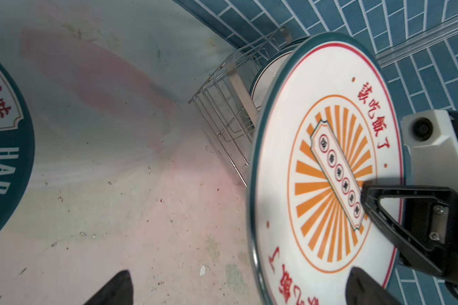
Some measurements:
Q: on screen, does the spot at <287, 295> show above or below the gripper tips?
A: below
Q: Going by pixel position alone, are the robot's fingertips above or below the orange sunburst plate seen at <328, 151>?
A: below
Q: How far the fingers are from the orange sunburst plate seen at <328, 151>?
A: 9.4 centimeters
